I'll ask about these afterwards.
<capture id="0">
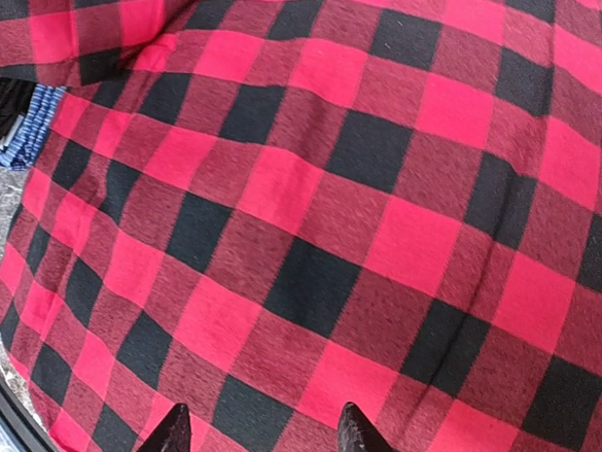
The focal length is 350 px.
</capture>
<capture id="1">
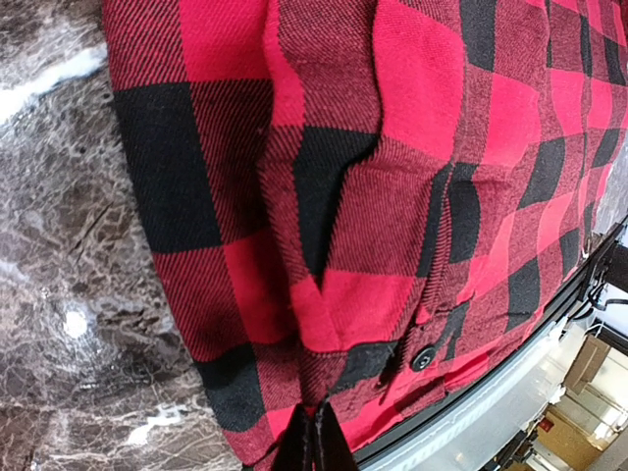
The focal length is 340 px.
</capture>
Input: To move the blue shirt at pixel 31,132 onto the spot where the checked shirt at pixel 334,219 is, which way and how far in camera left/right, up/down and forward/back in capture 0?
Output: Right by 26.7 cm / down by 9.6 cm / back by 10.4 cm.
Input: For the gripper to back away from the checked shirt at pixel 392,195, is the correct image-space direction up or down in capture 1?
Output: Down.
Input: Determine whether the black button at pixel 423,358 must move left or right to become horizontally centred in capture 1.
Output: Left.
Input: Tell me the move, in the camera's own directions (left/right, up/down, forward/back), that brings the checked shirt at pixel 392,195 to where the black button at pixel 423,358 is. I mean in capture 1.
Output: Right by 2.1 cm / down by 5.6 cm / forward by 3.0 cm.
